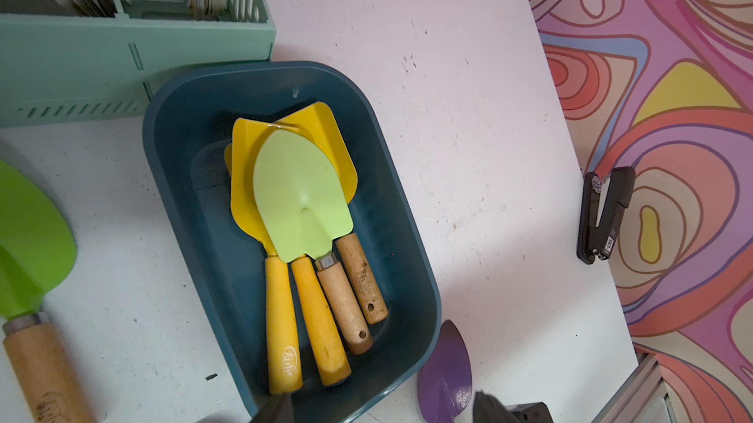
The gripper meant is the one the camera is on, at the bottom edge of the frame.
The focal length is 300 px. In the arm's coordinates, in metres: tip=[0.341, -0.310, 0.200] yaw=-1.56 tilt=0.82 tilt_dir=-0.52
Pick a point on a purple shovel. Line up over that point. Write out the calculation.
Purple shovel: at (446, 373)
Going straight down, the gripper lands at: (283, 352)
Offset right in the image ≈ 0.179 m
Offset up in the image ≈ -0.033 m
Image right, in the arm's axes = (cos(yaw), sin(yaw)) = (cos(-1.56), sin(-1.56)) = (0.011, -1.000)
Image up, in the arm's axes = (-sin(yaw), cos(yaw)) = (1.000, 0.011)
Move = offset right * image right + offset up * image up = 0.179 * (0.011, -1.000) + (-0.033) * (1.000, 0.011) = (-0.031, -0.179) m
New position = tip + move = (0.341, -0.310) + (-0.031, -0.179) = (0.310, -0.489) m
Length of the move = sqrt((-0.031)^2 + (-0.179)^2) = 0.182 m
Already lined up (within 0.02 m)? 0.182 >= 0.02, so no
